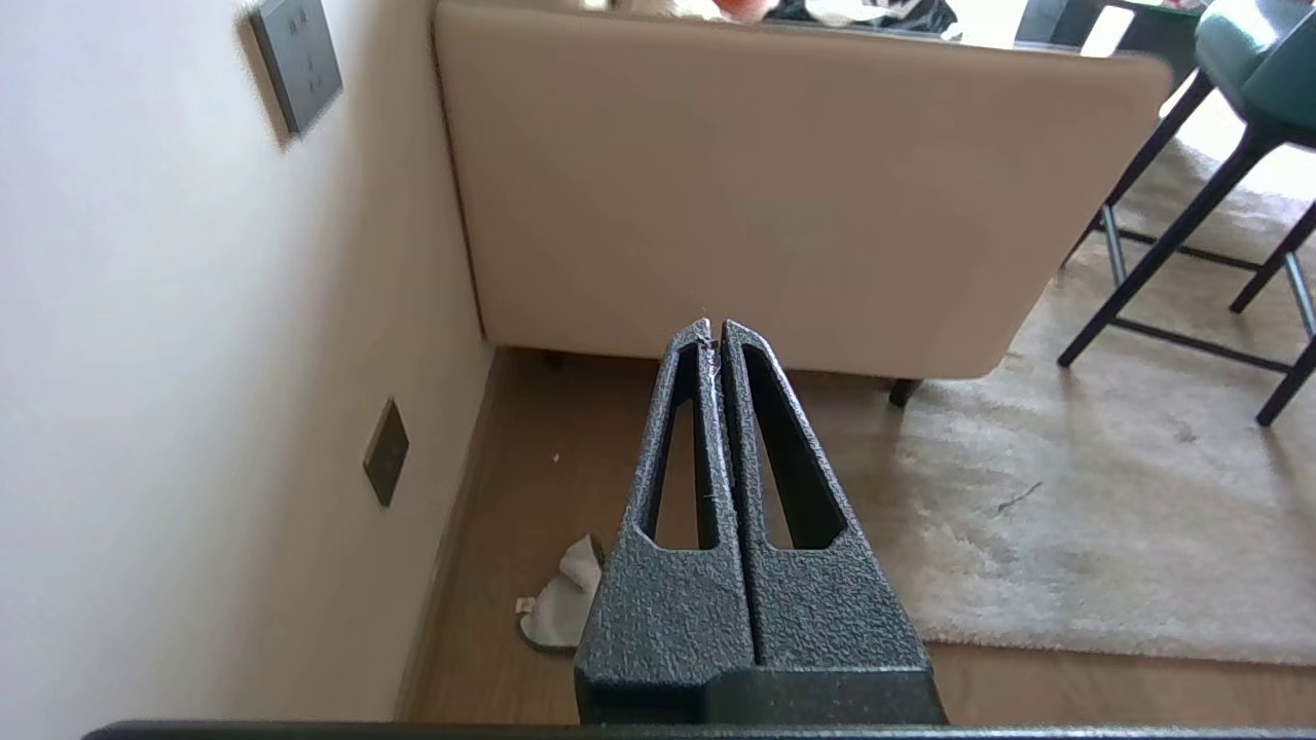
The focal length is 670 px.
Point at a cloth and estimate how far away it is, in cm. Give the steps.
Location: (564, 602)
Endpoints: (539, 649), (574, 541)
Apparent span = √((574 − 539)² + (649 − 541)²) = 114 px
Physical span ≈ 15.8 cm
Distance from the camera = focal length × physical span / apparent span = 670 × 15.8 / 114 = 92.9 cm
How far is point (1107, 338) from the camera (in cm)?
140.9
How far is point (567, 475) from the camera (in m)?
1.103
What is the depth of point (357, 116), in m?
0.555
